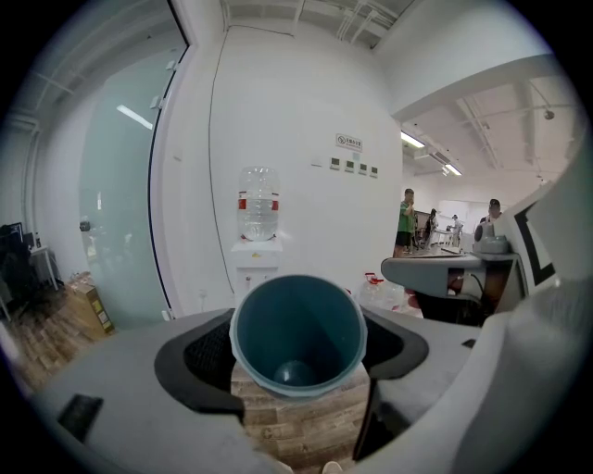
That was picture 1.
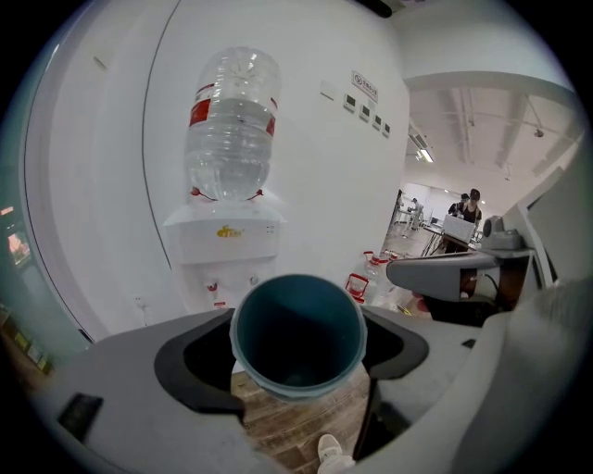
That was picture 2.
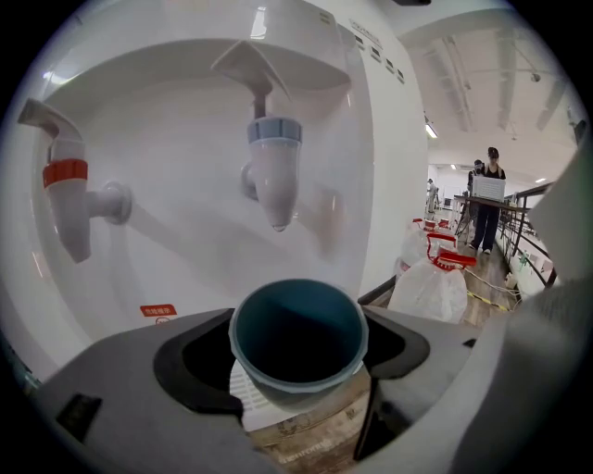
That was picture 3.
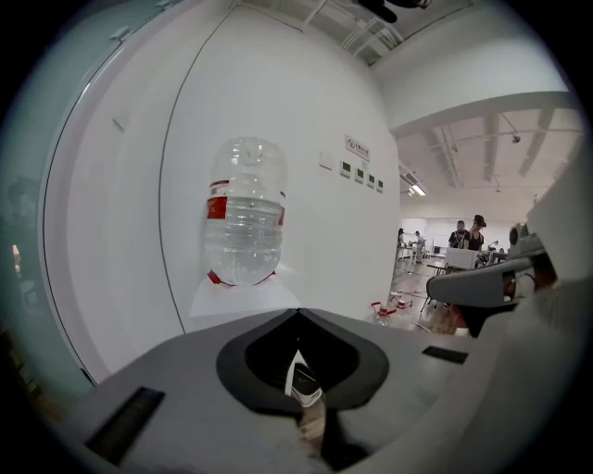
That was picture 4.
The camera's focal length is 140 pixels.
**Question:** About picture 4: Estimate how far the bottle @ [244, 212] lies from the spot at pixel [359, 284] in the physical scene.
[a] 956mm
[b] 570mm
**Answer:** a

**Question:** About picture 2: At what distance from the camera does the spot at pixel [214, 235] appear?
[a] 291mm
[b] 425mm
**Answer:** a

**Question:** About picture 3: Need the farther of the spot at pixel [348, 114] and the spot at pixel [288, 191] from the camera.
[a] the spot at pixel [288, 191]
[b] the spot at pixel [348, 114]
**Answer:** b

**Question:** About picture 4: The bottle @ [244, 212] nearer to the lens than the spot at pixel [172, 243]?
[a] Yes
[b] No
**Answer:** a

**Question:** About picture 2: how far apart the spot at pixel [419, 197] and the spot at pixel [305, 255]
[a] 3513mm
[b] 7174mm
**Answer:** b

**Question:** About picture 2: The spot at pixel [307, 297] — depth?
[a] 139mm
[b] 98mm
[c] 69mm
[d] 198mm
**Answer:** b

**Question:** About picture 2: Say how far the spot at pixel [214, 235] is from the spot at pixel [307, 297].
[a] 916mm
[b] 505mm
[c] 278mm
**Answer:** c

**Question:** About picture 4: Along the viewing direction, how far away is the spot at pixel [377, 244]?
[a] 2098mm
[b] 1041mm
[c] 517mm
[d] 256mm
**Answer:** b

